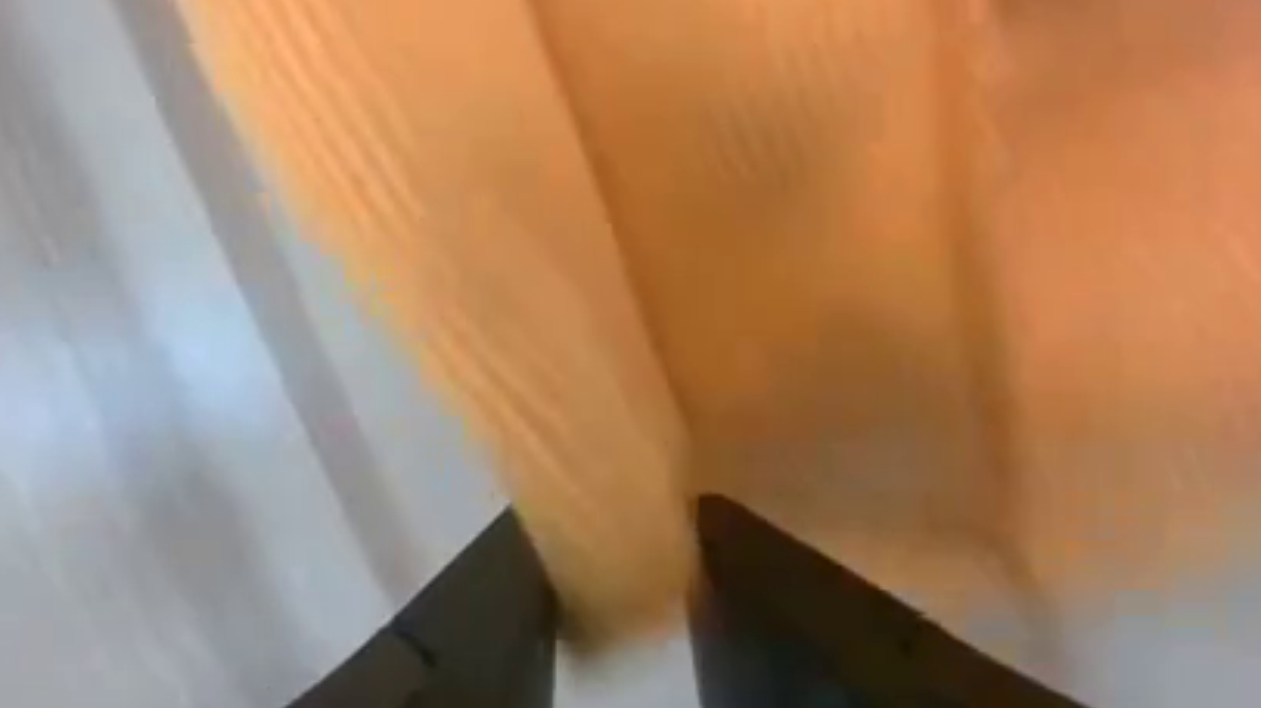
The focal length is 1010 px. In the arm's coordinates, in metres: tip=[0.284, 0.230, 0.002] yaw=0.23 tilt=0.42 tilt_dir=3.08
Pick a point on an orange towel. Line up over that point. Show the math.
Orange towel: at (880, 147)
Spot straight below the gripper: (665, 481)
Gap right in the image ~ 0.021 m
Gap up in the image ~ 0.041 m
Image right, in the arm's axes = (cos(yaw), sin(yaw)) = (cos(0.23), sin(0.23)) = (0.974, 0.228)
Image up, in the arm's axes = (-sin(yaw), cos(yaw)) = (-0.228, 0.974)
Move = gap right * image right + gap up * image up = 0.021 * (0.974, 0.228) + 0.041 * (-0.228, 0.974) = (0.011, 0.045) m
New position = tip + move = (0.284, 0.230) + (0.011, 0.045) = (0.295, 0.275) m
Length of the move = sqrt(0.011**2 + 0.045**2) = 0.046 m
Lined up to begin with (within 0.02 m)? 0.046 >= 0.02, so no
